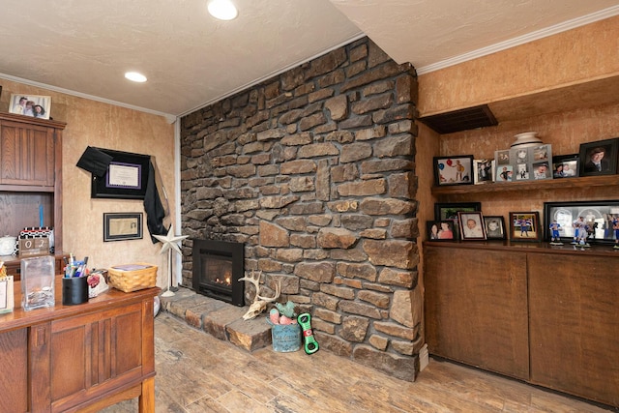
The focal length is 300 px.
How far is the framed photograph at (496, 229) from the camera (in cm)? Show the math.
Edges: (494, 215), (494, 239)
Actual span: about 19.0 cm
Span in pixels = 239 - 215 = 24 px
Depth = focal length * actual span / span in pixels = 300 * 19.0 / 24 = 237.5 cm
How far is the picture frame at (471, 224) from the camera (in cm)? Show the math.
Edges: (471, 212), (471, 240)
Actual span: about 22.2 cm
Span in pixels = 240 - 212 = 28 px
Depth = focal length * actual span / span in pixels = 300 * 22.2 / 28 = 237.9 cm
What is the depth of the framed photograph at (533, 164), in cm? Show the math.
Edges: (510, 163), (552, 163)
Actual span: about 29.5 cm
Span in pixels = 552 - 510 = 42 px
Depth = focal length * actual span / span in pixels = 300 * 29.5 / 42 = 210.7 cm
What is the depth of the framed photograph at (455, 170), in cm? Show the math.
Edges: (433, 170), (473, 170)
Actual span: about 32.2 cm
Span in pixels = 473 - 433 = 40 px
Depth = focal length * actual span / span in pixels = 300 * 32.2 / 40 = 241.5 cm
